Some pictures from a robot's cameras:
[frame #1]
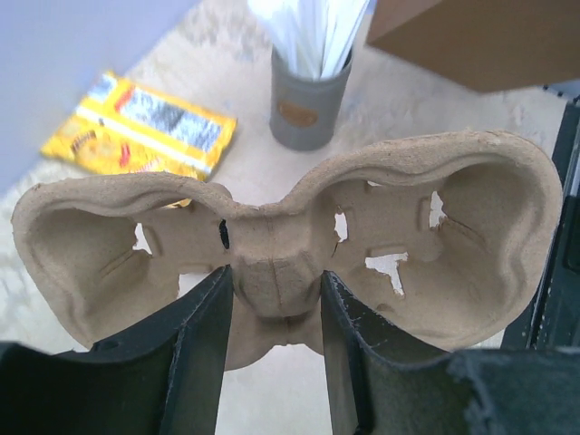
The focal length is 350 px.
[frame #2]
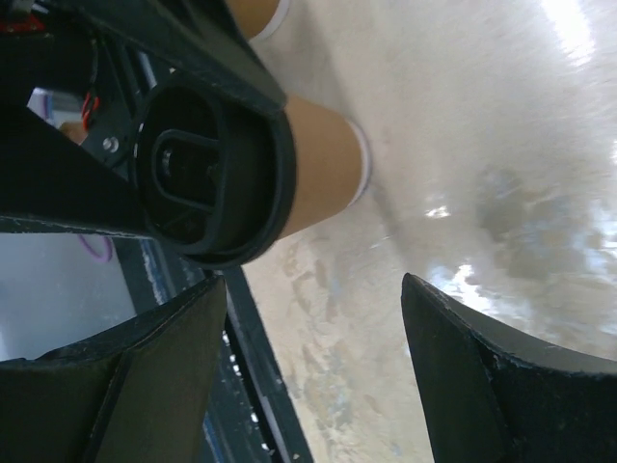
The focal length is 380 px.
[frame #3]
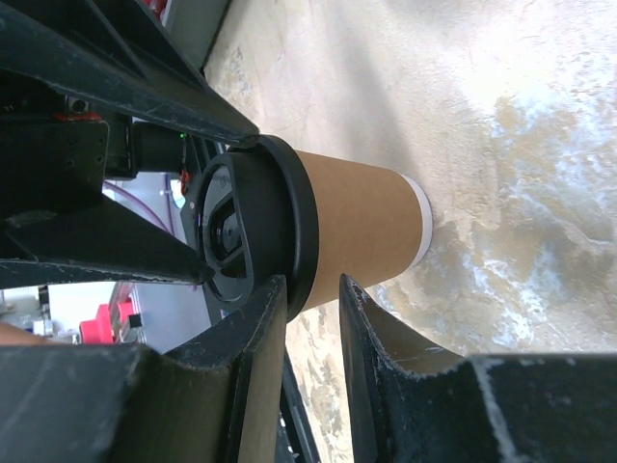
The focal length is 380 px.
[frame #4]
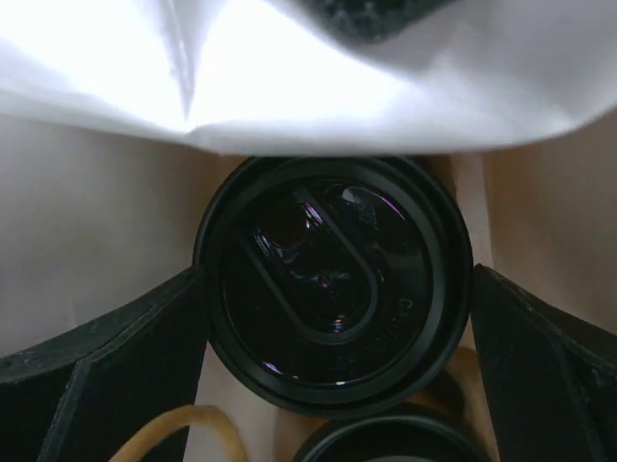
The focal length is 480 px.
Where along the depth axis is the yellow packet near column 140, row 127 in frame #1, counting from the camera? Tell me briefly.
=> I'd say 0.520 metres.
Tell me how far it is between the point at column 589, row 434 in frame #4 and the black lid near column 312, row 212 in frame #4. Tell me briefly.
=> My estimate is 0.084 metres.
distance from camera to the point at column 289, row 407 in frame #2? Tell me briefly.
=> The point at column 289, row 407 in frame #2 sits about 0.288 metres away.
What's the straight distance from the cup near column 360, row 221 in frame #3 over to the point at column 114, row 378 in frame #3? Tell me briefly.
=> Somewhere around 0.138 metres.
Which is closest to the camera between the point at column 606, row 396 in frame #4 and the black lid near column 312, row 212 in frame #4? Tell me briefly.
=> The point at column 606, row 396 in frame #4 is the nearer one.
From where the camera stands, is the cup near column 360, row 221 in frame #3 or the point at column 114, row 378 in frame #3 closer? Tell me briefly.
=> The point at column 114, row 378 in frame #3 is the nearer one.
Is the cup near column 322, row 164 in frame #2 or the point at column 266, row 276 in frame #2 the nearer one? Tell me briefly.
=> It looks like the cup near column 322, row 164 in frame #2 is nearer.
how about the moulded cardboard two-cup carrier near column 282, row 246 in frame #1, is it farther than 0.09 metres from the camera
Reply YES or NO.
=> YES
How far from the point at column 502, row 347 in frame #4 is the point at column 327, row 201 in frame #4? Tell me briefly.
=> Roughly 0.059 metres in a straight line.
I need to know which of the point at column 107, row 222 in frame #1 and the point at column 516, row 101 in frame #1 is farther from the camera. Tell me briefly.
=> I think the point at column 516, row 101 in frame #1.
